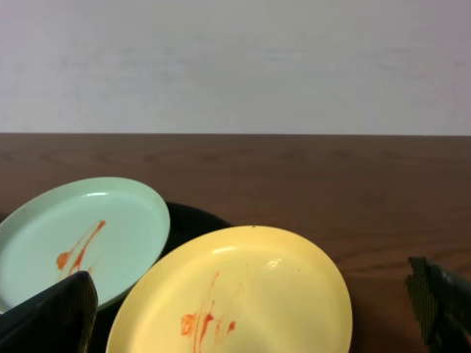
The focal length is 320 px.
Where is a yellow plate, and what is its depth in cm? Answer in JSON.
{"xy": [246, 295], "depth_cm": 26.9}
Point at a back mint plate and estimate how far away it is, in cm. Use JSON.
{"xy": [70, 245], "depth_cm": 35.4}
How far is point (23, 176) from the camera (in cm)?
53.4
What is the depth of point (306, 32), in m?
0.542
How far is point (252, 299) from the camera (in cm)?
26.5
